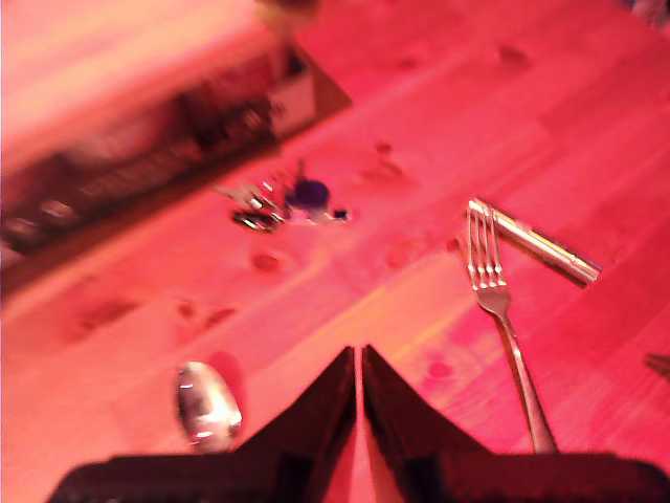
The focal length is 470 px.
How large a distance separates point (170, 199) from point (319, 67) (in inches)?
7.97

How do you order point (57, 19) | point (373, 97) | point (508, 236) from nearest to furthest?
point (57, 19)
point (508, 236)
point (373, 97)

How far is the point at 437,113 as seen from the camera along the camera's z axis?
454 millimetres

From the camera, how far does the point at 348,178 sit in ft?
1.370

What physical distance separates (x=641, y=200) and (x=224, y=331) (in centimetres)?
36.6

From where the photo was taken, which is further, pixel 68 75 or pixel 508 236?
pixel 508 236

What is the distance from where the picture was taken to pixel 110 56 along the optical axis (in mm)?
277

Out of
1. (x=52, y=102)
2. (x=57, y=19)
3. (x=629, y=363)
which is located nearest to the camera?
(x=52, y=102)

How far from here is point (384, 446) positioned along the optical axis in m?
0.093

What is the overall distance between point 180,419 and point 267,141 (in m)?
0.247

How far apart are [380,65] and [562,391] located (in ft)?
1.133

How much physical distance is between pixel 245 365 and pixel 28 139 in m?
0.191

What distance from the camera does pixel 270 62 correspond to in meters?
0.368

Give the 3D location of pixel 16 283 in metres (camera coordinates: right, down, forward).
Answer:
(-0.254, 0.017, 0.366)

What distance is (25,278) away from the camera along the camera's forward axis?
0.368 metres

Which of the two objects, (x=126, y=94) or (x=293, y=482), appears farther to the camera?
(x=126, y=94)

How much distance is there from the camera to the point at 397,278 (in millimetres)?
375

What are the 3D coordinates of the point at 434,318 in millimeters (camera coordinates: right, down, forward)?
(67, 43, 360)

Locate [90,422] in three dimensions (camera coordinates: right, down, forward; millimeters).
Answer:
(-173, 109, 322)

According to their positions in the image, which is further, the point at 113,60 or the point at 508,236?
the point at 508,236

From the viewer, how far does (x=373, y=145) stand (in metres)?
0.435

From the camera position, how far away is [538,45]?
1.636ft

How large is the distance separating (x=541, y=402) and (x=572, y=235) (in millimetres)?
145
